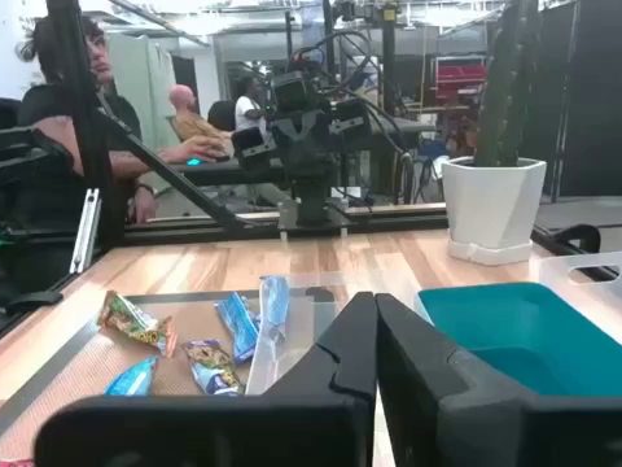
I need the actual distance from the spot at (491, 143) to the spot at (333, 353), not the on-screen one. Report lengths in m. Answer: About 0.589 meters, straight-line.
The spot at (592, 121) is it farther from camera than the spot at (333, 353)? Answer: yes
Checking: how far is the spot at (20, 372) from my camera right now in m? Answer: Roughly 0.422 meters.
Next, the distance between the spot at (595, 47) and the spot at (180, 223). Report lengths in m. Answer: approx 3.596 meters
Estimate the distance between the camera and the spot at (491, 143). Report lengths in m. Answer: Roughly 0.583 meters.
